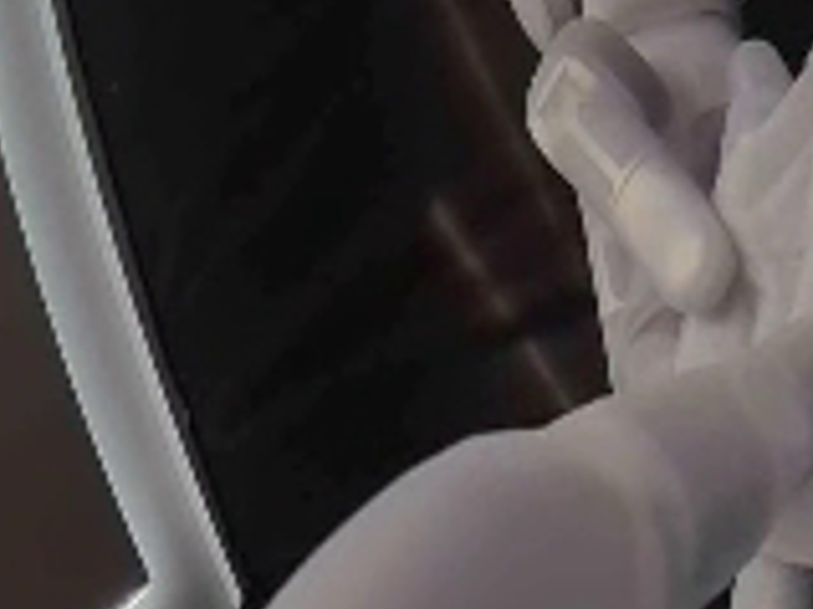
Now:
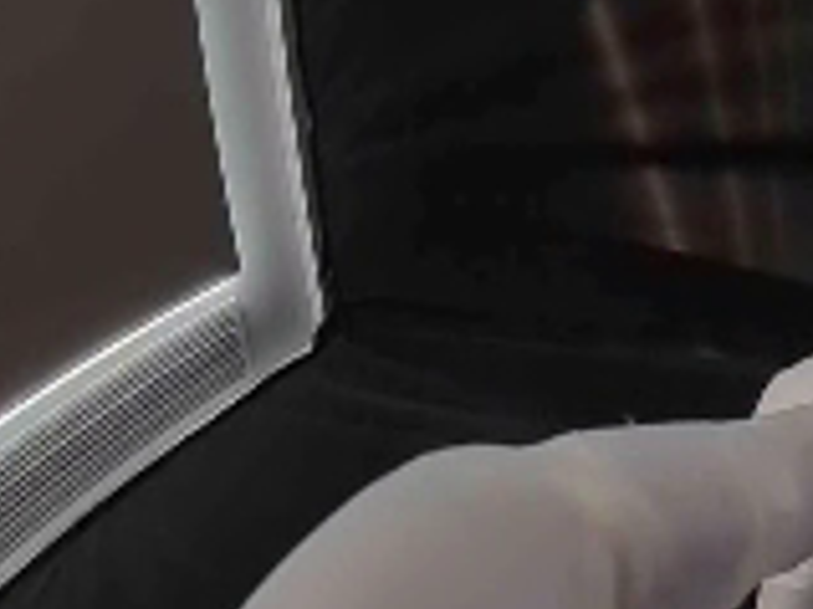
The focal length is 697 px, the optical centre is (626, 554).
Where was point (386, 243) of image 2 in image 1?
[283, 509]
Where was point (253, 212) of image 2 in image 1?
[151, 520]
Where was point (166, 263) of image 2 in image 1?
[76, 596]
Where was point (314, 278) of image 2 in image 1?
[224, 565]
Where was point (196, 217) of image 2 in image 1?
[97, 543]
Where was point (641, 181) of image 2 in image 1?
[518, 355]
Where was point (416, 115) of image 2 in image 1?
[284, 377]
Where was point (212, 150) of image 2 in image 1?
[99, 472]
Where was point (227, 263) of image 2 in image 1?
[135, 578]
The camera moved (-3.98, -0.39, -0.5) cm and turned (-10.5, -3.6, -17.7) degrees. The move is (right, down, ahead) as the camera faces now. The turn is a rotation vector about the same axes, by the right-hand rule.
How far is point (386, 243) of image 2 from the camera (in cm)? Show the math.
Match in image 1: (283, 509)
Lens distortion: too large to triangulate
Estimated depth ≈ 142.0 cm
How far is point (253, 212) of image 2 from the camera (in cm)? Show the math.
Match in image 1: (151, 520)
Lens distortion: too large to triangulate
Estimated depth ≈ 130.5 cm
